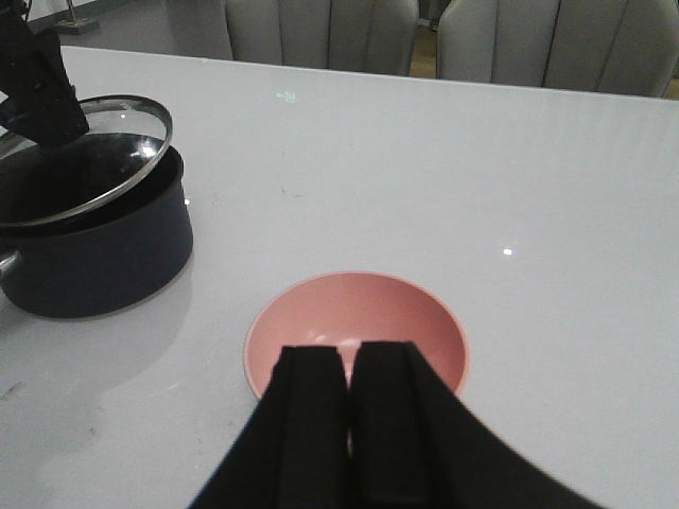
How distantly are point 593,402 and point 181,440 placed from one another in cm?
26.8

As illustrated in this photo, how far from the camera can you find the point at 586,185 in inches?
22.37

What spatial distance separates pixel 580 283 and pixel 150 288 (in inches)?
14.07

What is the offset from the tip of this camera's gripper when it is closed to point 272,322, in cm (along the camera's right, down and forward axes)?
(-4.6, 2.1, 22.9)

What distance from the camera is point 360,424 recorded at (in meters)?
0.08

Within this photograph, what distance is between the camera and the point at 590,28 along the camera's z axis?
1.09m

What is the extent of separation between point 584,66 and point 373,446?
123.7cm

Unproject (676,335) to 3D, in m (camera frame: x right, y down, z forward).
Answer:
(0.254, 0.070, 0.393)

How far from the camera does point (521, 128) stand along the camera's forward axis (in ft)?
2.24

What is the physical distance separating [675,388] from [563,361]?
7.1 cm

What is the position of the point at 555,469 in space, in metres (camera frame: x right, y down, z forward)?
(0.129, 0.134, 0.310)

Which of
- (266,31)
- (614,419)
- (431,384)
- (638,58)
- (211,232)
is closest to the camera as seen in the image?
(431,384)

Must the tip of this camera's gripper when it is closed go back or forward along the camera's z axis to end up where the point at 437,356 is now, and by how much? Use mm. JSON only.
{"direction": "forward", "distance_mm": 221}

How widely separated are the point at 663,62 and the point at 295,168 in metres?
0.81

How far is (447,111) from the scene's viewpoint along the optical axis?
2.405ft

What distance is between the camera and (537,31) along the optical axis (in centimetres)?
114.5

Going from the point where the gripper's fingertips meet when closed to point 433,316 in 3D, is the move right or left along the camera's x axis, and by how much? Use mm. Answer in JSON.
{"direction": "right", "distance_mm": 61}

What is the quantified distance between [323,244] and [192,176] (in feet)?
0.66

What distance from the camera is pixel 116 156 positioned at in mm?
418

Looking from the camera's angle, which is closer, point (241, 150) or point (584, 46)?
point (241, 150)

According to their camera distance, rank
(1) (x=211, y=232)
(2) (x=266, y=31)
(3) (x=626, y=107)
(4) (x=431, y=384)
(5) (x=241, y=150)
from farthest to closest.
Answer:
(2) (x=266, y=31)
(3) (x=626, y=107)
(5) (x=241, y=150)
(1) (x=211, y=232)
(4) (x=431, y=384)

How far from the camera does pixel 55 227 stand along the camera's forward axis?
37.1 centimetres

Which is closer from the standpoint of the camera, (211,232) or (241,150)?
(211,232)

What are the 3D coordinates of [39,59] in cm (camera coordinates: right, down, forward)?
(-18.9, -11.6, 33.6)

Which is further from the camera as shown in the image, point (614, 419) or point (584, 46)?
point (584, 46)

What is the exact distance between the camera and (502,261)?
46.6 centimetres

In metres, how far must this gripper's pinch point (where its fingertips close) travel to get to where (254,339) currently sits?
0.22
